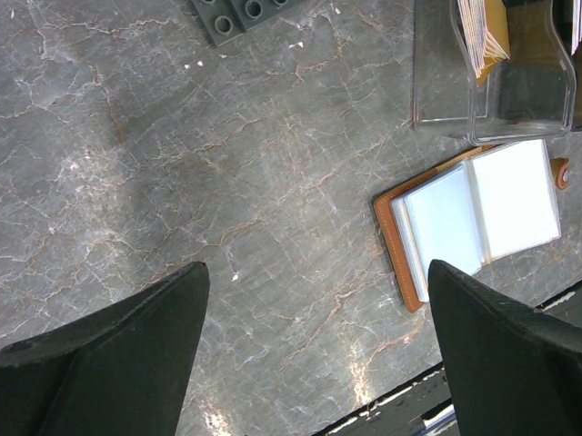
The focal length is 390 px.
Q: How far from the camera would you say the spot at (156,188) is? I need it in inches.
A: Approx. 9.2 inches
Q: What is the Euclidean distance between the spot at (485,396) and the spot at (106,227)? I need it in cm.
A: Approx. 20.8 centimetres
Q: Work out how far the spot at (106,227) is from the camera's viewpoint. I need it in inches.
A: Approx. 9.1 inches
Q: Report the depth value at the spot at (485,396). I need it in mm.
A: Approx. 93 millimetres
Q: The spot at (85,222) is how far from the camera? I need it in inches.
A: Approx. 8.9 inches
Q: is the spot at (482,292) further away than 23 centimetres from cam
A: No
